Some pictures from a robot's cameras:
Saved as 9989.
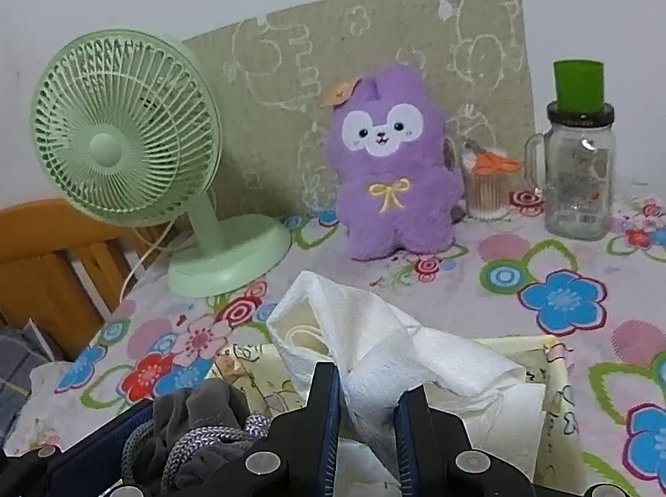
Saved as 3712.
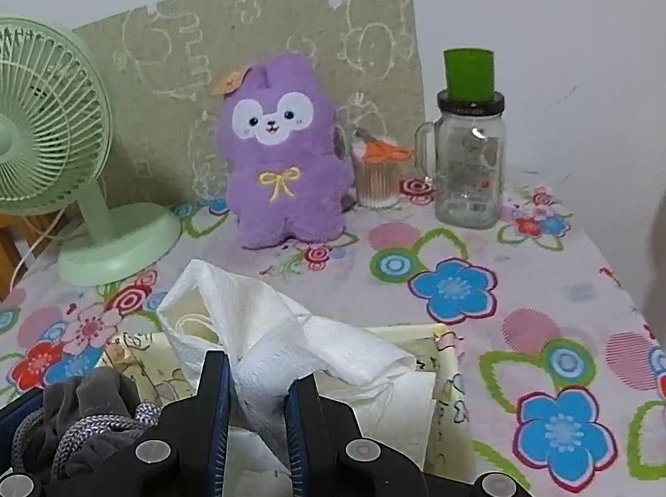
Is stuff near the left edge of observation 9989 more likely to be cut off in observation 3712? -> Yes
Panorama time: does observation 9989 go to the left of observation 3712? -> Yes
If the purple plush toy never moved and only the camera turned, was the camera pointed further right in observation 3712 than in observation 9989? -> Yes
